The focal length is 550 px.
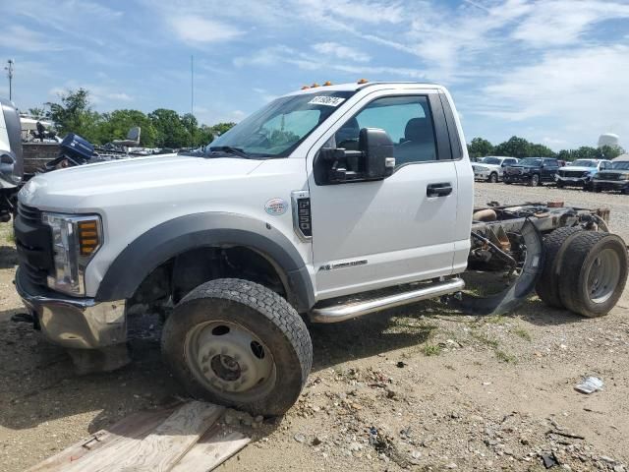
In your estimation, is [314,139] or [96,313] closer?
[96,313]

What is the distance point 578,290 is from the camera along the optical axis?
525 cm

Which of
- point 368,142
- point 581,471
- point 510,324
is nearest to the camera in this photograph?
point 581,471

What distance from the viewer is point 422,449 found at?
3094 mm

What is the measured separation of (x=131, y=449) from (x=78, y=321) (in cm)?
79

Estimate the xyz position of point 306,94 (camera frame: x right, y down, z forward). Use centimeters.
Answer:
(-7, -112, 441)

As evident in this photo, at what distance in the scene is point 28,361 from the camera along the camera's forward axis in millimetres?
4020

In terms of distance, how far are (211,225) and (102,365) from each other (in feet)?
3.93

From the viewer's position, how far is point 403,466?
295 cm

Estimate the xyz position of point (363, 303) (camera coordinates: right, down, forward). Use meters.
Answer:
(0.34, 0.48, 3.91)

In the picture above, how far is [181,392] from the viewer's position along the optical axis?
365cm

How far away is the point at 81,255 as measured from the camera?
3047 millimetres

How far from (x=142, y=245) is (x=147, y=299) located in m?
0.63

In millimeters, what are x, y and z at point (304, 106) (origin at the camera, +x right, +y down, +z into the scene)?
(-78, -980, 4199)

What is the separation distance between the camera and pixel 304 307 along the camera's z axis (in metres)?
3.65

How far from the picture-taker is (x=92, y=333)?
3.14m

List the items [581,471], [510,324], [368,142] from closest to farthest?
1. [581,471]
2. [368,142]
3. [510,324]

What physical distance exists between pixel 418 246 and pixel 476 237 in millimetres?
1345

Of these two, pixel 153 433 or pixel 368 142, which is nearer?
pixel 153 433

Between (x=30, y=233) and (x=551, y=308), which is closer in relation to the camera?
(x=30, y=233)

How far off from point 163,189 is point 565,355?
11.3 feet

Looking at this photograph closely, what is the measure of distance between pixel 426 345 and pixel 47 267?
2.93 metres

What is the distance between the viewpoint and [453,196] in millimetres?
4328
